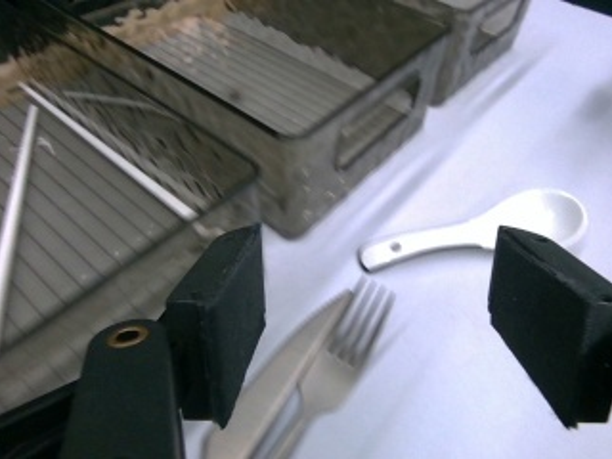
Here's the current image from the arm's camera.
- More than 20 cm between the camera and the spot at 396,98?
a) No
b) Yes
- b)
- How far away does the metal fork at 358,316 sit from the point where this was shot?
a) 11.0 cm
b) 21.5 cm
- b)
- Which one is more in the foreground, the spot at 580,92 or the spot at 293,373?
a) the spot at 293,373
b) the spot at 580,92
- a)
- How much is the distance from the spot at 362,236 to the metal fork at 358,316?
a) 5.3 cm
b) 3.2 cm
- a)
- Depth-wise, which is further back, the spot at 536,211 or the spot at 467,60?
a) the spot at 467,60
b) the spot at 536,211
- a)
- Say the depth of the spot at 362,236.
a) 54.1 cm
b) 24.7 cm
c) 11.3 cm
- b)
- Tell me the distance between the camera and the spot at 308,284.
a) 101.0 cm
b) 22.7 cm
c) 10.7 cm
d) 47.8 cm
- b)
